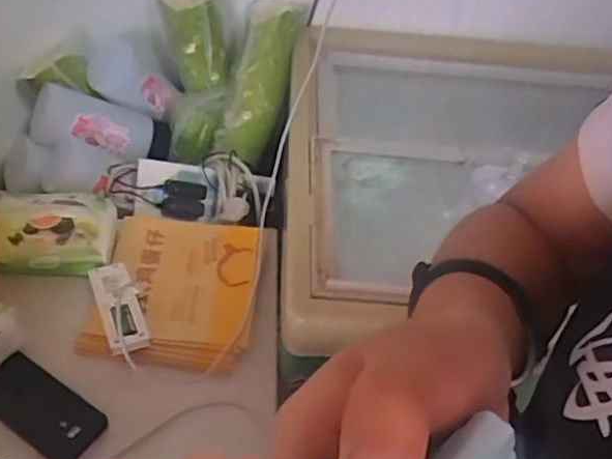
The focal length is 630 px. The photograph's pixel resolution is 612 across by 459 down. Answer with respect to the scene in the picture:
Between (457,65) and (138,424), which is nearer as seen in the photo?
(138,424)

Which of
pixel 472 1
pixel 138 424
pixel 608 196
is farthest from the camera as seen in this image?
pixel 472 1

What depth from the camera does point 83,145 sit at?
0.911m

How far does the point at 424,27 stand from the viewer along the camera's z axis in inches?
40.33

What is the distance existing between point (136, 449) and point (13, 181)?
49.5cm

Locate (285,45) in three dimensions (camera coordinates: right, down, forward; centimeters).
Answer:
(-3.3, -28.5, 99.3)

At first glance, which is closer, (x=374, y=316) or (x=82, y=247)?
(x=374, y=316)

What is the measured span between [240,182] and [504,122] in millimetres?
444

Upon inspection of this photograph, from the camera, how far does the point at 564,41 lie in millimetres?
1077

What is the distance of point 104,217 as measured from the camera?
0.782 m

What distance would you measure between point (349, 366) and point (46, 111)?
0.833 metres

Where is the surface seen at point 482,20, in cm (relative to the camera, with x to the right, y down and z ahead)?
(28.4, -33.8, 105.1)

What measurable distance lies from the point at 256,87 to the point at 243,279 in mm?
334

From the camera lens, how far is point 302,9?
3.279 ft

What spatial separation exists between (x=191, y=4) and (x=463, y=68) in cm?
44.3

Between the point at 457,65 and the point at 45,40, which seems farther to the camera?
the point at 457,65

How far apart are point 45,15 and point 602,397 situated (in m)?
0.846

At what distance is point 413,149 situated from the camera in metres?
0.859

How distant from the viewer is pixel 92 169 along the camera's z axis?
0.942 metres

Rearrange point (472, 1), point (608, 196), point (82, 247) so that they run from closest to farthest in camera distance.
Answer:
point (608, 196) → point (82, 247) → point (472, 1)

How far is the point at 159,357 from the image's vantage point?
0.701 meters

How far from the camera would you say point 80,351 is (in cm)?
69.4

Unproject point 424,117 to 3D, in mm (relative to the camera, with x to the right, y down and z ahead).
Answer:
(193, -183, 1055)
